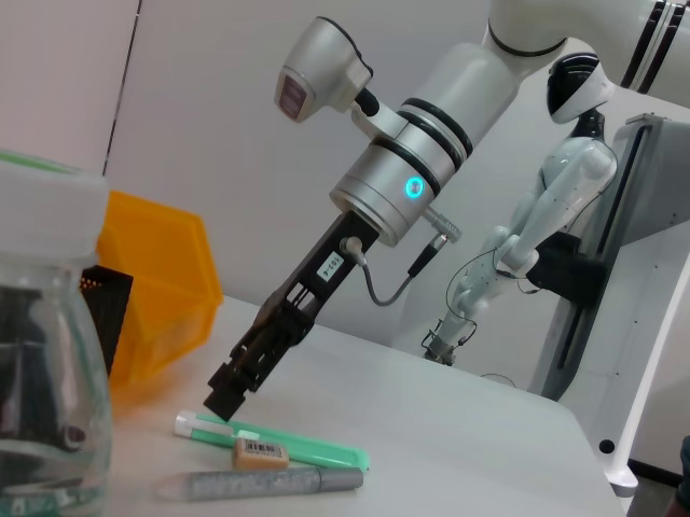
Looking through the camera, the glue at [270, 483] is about 38cm away.
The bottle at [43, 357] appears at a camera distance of 14cm.
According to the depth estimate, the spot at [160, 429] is 42cm from the camera.
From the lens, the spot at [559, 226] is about 184cm away.
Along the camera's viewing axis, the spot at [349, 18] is 75cm out.
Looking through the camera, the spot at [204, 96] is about 78cm away.
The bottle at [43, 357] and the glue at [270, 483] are 26cm apart.
